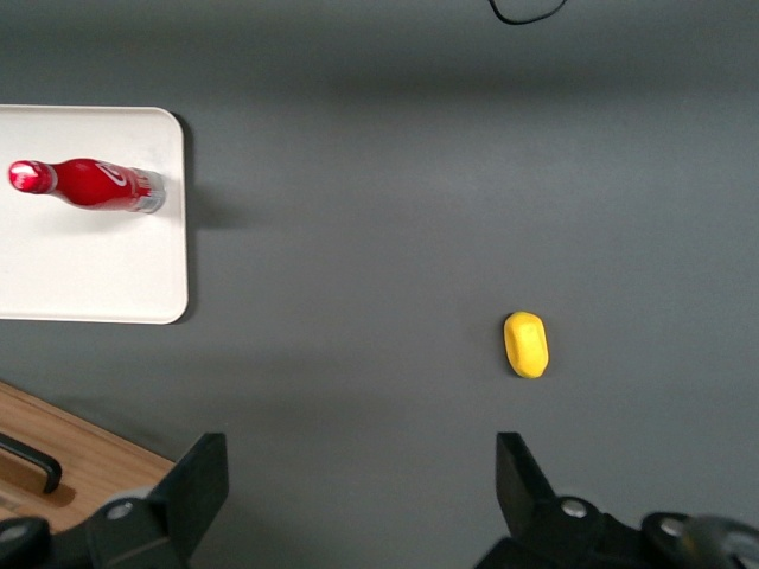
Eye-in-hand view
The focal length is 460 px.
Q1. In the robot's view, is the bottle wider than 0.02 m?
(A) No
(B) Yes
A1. (B) Yes

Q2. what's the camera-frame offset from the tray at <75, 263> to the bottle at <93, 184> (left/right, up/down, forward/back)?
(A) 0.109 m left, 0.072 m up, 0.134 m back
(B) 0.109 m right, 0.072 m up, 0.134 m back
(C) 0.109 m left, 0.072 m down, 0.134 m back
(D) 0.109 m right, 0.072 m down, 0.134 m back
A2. (B) 0.109 m right, 0.072 m up, 0.134 m back

